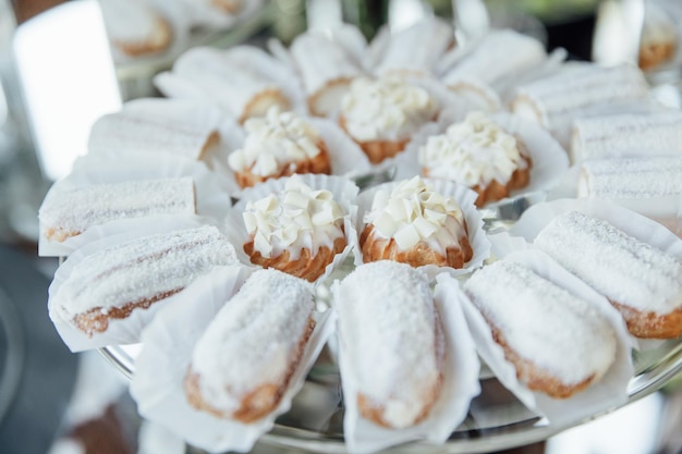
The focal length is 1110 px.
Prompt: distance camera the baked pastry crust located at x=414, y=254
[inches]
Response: Estimated at 17.9 inches.

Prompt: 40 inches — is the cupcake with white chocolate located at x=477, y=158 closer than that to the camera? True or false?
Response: true

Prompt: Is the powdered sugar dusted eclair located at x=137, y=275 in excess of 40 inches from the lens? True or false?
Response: false

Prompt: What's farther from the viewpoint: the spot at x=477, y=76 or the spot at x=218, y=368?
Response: The spot at x=477, y=76, by depth.

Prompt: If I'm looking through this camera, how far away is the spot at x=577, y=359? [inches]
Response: It's about 15.3 inches away.

